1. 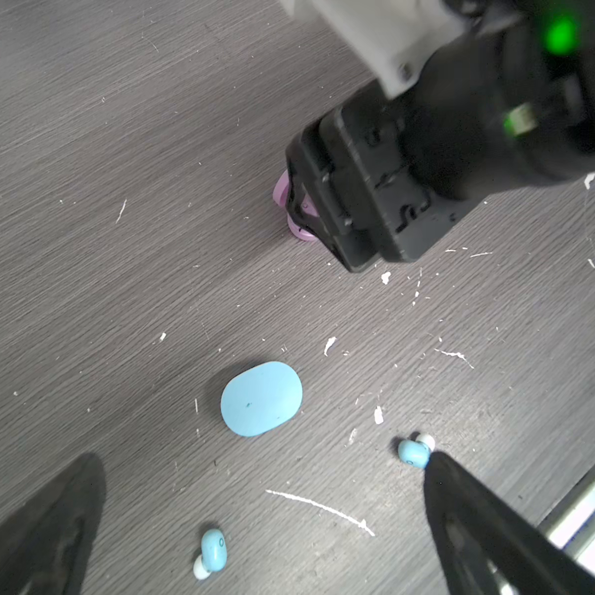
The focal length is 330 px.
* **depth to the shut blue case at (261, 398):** 0.228 meters
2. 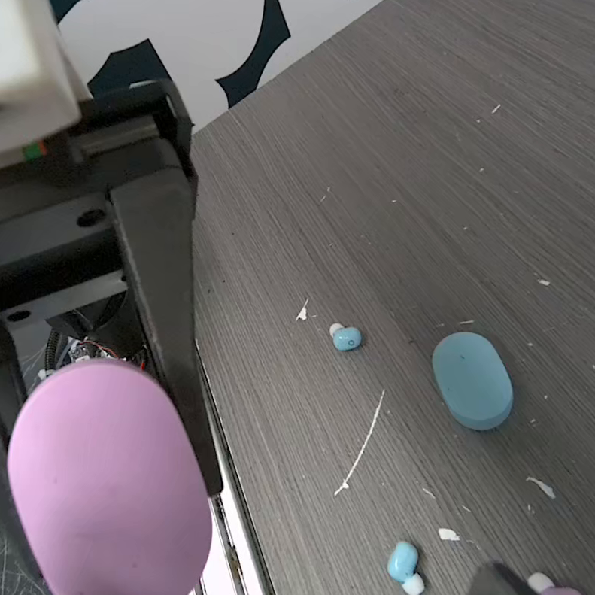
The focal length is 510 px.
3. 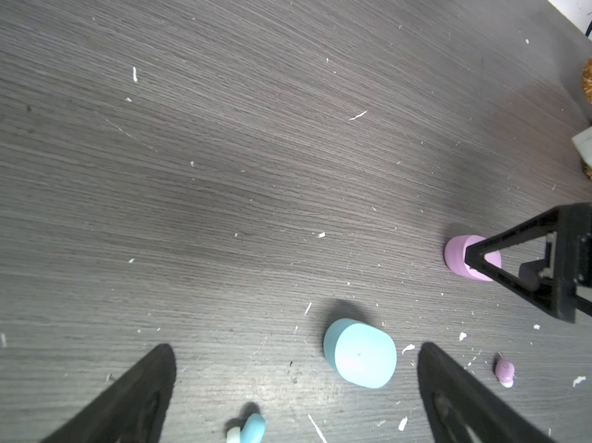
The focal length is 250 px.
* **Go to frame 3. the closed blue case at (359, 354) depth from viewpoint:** 0.187 meters
